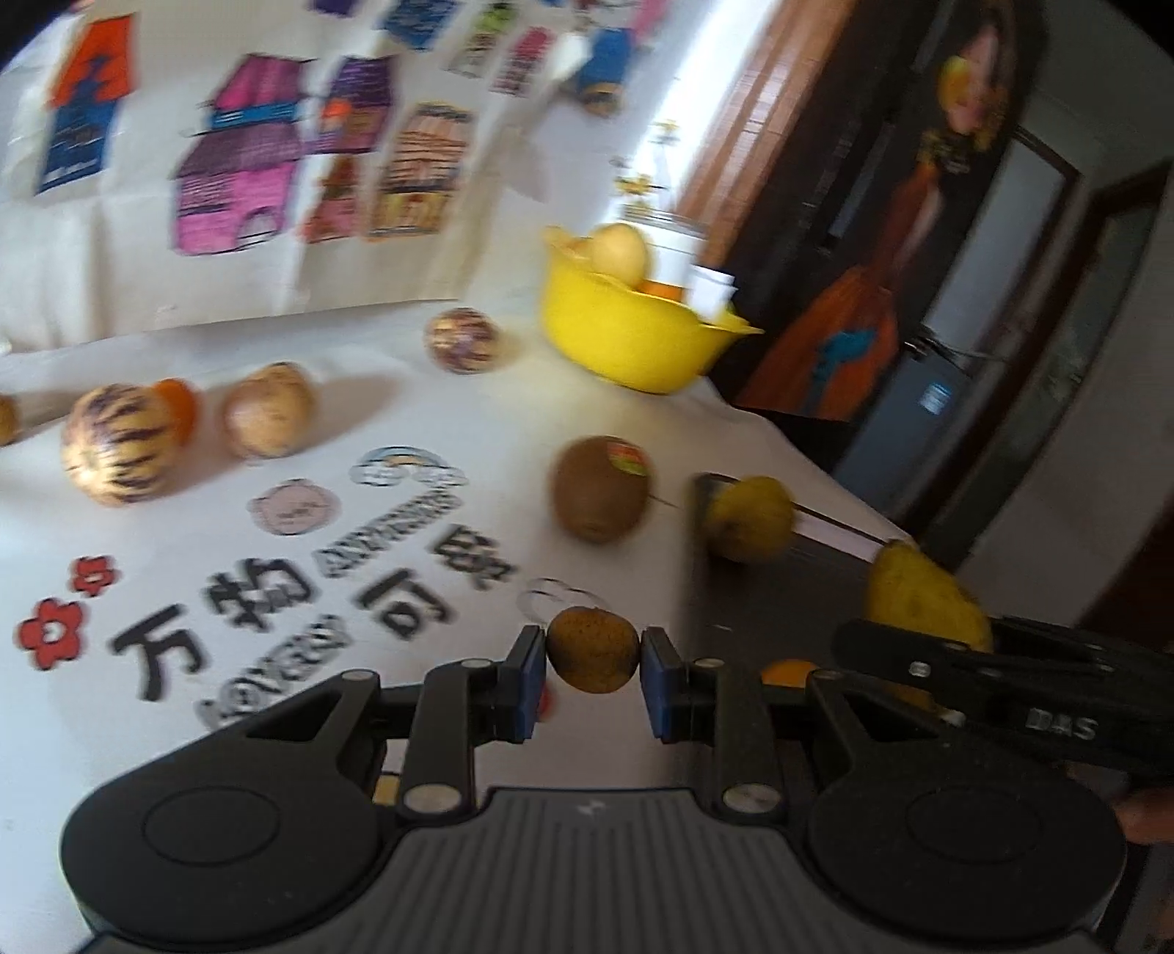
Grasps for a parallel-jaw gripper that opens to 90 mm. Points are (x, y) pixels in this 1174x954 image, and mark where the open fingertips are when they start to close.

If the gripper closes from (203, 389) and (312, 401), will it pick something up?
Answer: No

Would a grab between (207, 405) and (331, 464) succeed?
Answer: Yes

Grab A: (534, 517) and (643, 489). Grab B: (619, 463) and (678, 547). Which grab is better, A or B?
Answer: A

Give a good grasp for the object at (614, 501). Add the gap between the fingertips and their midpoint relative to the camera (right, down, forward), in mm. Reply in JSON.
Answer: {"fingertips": [[530, 467], [657, 534]], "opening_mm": 76, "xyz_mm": [1, -4, 286]}

